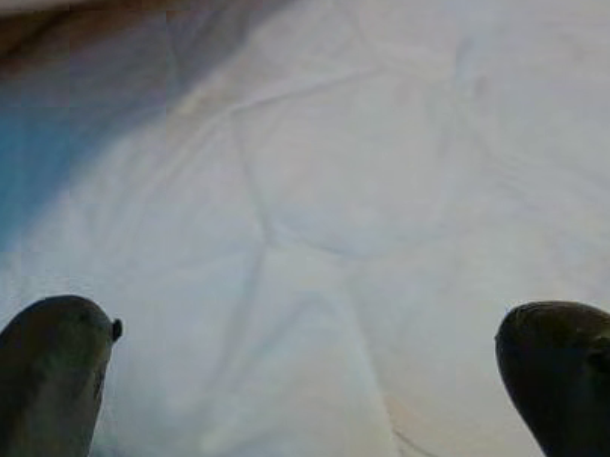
| camera depth of the spot at (195, 56) | 33.6 cm |
| d(the spot at (73, 39), the spot at (527, 38)) | 25.0 cm |
| the spot at (29, 214) / the spot at (482, 88) distance | 22.5 cm |
